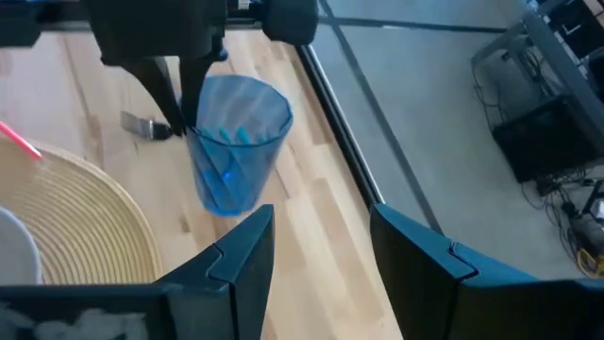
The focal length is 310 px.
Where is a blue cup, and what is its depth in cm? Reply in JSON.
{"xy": [236, 136], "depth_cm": 25.9}
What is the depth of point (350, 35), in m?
2.100
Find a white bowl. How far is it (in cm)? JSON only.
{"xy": [20, 254], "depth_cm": 26.1}
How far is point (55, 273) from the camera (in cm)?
30.2
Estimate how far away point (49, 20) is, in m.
0.172
